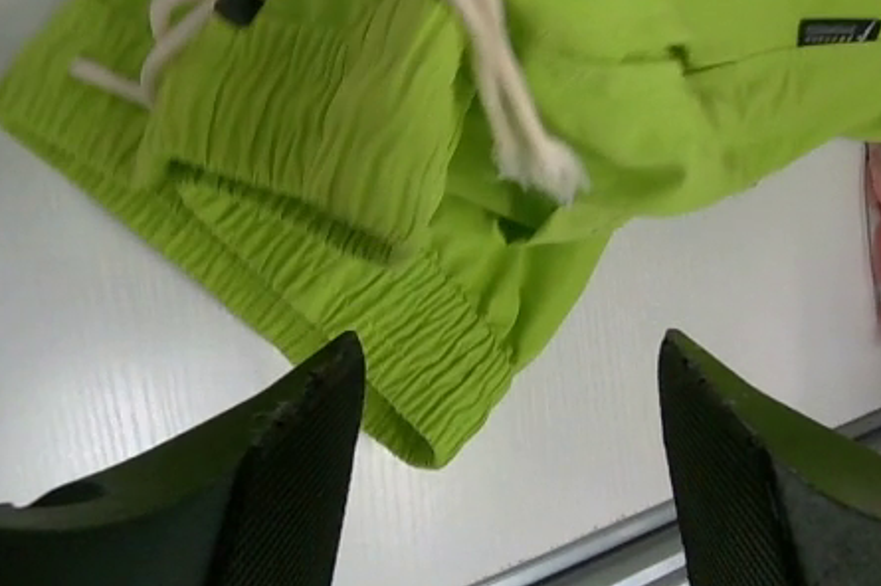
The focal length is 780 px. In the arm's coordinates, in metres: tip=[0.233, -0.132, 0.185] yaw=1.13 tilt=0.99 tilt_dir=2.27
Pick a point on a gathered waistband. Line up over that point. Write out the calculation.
Gathered waistband: pixel (305, 123)
Going straight down, the gripper lands at: (289, 288)
Error right in the picture: about -0.016 m, after correcting for the viewing angle (in raw pixels, the point is right of the landing spot)
Error up in the picture: about 0.048 m
Picture right, in the arm's axes = (cos(yaw), sin(yaw)) = (cos(1.13), sin(1.13)) = (0.427, 0.904)
Picture up, in the arm's axes = (-sin(yaw), cos(yaw)) = (-0.904, 0.427)
Move = error right * picture right + error up * picture up = -0.016 * (0.427, 0.904) + 0.048 * (-0.904, 0.427) = (-0.050, 0.006) m
Goal = tip + move = (0.233, -0.132) + (-0.050, 0.006) = (0.183, -0.126) m
Distance to move = sqrt((-0.050)^2 + 0.006^2) = 0.050 m
Lined up before the move (within 0.02 m)? 0.050 >= 0.02, so no
